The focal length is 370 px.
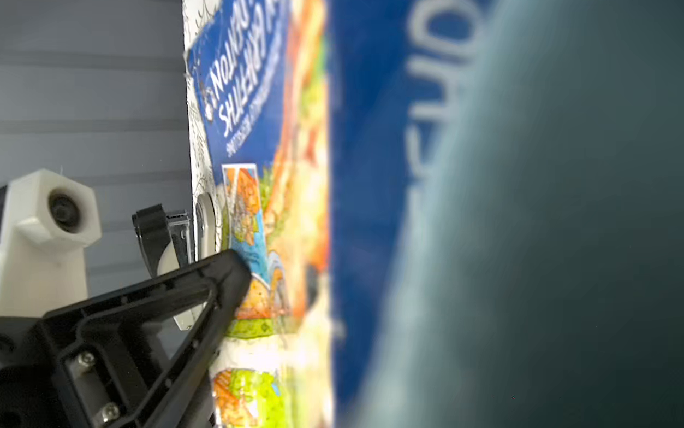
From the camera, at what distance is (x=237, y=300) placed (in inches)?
5.23

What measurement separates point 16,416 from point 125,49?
0.309 meters

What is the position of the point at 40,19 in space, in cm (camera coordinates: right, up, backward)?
(-23.9, 14.3, -29.0)

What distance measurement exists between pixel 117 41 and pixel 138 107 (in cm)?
5.4

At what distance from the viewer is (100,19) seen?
1.011 ft

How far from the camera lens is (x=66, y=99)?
32.1cm

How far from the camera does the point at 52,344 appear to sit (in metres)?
0.115

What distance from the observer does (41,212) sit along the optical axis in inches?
6.11

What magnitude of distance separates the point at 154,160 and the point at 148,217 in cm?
13.6

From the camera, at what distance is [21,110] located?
30.9 centimetres

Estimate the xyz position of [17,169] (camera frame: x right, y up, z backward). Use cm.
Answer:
(-30.2, 3.9, -32.7)

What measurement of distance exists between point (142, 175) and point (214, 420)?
311mm

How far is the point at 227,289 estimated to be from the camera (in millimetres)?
133

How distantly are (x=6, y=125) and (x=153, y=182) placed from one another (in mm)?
127

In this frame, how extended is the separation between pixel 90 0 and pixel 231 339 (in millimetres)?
307

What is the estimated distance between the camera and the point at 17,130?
313 mm

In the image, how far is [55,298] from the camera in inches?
6.26

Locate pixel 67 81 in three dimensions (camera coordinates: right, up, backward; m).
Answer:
(-0.239, 0.107, -0.316)
